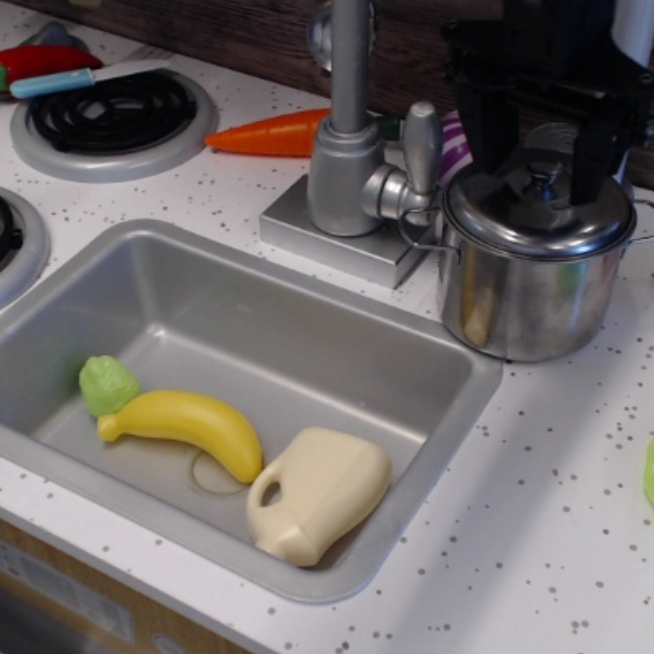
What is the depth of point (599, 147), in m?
0.414
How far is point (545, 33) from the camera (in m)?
0.390
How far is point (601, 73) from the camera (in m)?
0.401
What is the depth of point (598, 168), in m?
0.424
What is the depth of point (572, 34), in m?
0.394
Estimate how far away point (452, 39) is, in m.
0.431
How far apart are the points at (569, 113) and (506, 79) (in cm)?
3.3
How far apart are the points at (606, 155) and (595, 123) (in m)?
0.016
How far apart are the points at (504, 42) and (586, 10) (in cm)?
3.5
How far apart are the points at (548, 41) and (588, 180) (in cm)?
6.7
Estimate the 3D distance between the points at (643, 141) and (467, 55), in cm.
8.7
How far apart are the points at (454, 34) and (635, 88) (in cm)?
8.5
